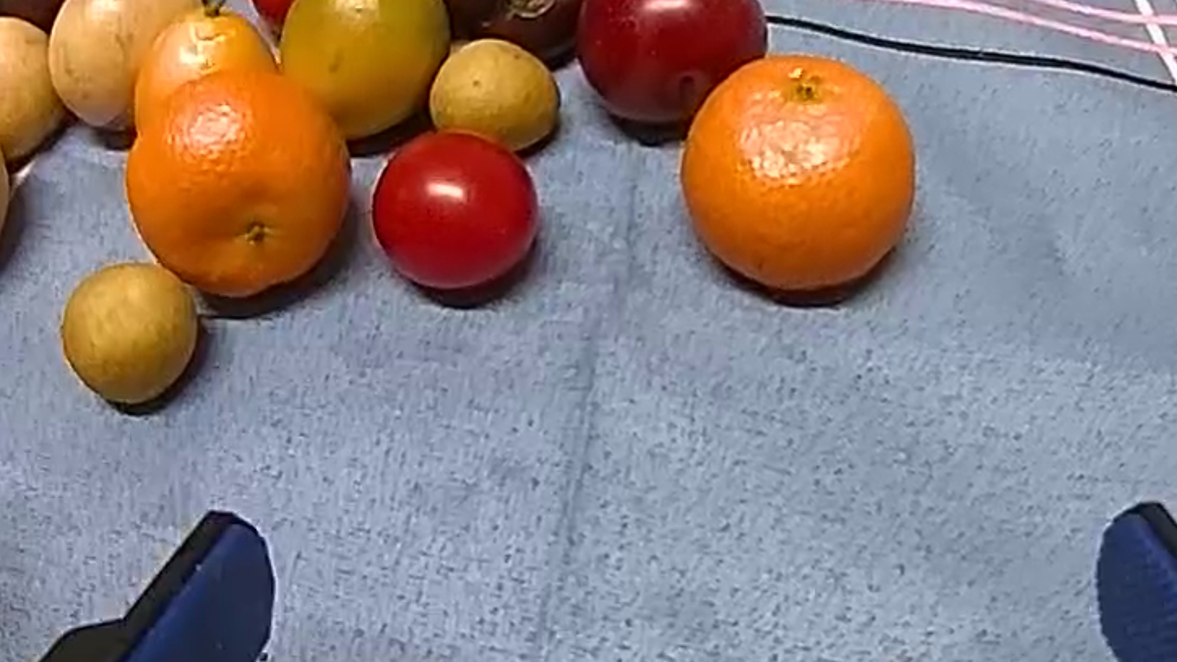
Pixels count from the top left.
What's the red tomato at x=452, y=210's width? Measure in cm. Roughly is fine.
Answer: 3
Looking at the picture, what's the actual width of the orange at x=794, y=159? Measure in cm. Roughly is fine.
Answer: 4
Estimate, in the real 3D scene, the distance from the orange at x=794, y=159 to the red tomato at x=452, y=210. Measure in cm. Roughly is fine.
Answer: 6
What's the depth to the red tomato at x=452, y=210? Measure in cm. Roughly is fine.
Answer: 18
